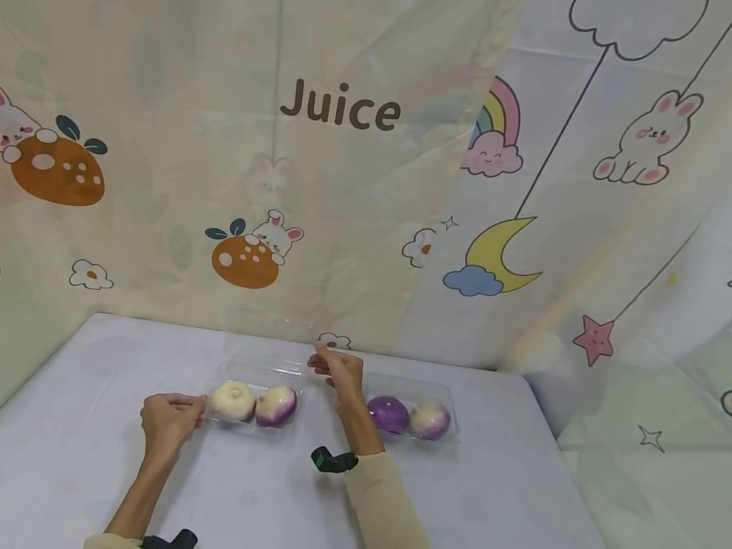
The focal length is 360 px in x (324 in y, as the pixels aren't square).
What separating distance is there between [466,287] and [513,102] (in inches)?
13.77

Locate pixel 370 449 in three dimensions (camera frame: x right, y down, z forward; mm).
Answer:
(5, 275, 508)

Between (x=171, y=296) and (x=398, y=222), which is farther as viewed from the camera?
(x=171, y=296)

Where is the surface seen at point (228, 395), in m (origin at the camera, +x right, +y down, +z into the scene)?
(-0.237, 0.232, 0.587)

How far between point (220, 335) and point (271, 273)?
0.710ft

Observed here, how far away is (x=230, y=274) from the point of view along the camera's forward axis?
0.67 metres

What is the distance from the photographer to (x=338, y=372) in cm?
58.4

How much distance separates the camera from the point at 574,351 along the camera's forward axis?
0.77 metres

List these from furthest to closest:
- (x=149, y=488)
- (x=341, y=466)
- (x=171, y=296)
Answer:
(x=171, y=296)
(x=341, y=466)
(x=149, y=488)

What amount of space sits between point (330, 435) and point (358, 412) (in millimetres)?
134

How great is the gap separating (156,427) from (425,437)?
1.439 feet

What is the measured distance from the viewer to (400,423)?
0.62 metres

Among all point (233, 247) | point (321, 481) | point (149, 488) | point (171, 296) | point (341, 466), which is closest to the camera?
point (149, 488)

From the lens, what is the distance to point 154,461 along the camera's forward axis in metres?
0.42

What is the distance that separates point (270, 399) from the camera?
1.947ft

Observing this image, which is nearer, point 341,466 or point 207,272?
point 341,466

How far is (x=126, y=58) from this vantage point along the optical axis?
432 mm

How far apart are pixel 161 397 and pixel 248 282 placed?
0.27m

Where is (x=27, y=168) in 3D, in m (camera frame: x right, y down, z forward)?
(-0.525, -0.183, 0.487)

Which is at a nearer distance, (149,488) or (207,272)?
(149,488)

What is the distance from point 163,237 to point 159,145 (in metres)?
0.19

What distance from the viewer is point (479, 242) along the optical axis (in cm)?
65.5

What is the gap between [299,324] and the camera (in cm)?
76.4
